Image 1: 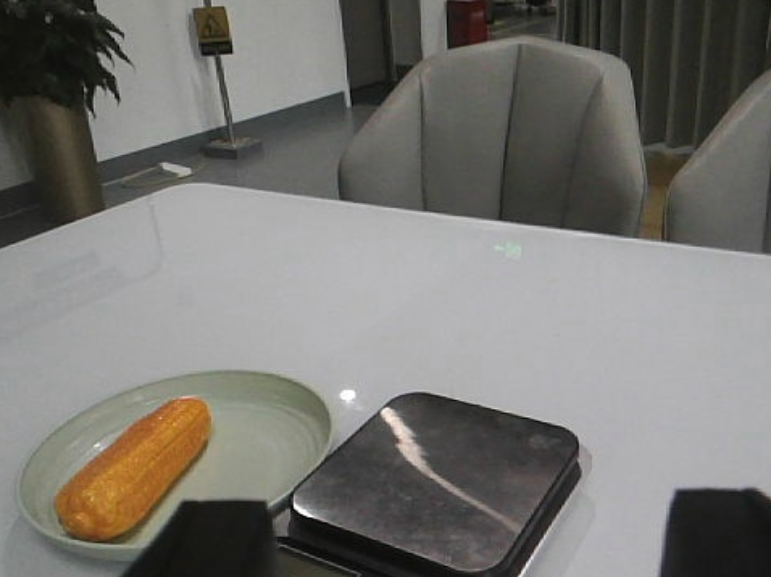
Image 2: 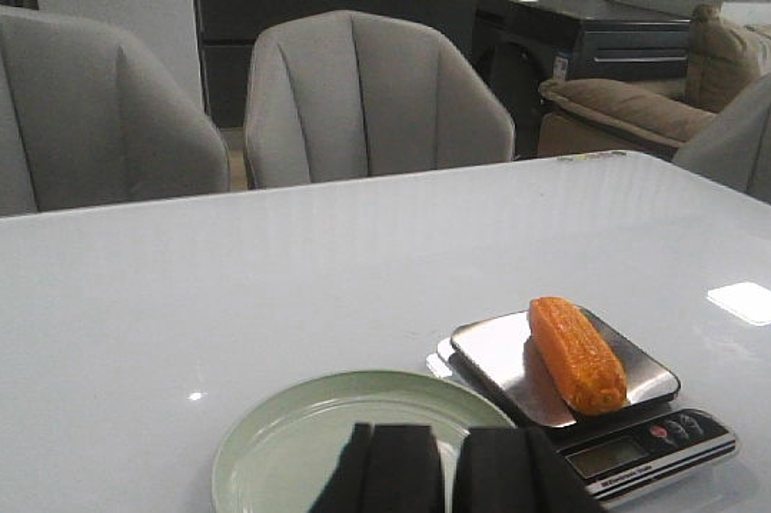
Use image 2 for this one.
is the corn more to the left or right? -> right
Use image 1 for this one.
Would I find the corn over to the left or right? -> left
